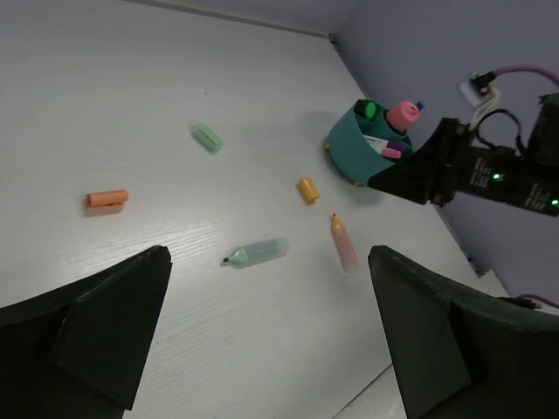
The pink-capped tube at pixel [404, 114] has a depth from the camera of 56.5 cm.
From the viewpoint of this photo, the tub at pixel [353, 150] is 59.1 cm away.
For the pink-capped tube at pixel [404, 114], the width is 5.3 cm.
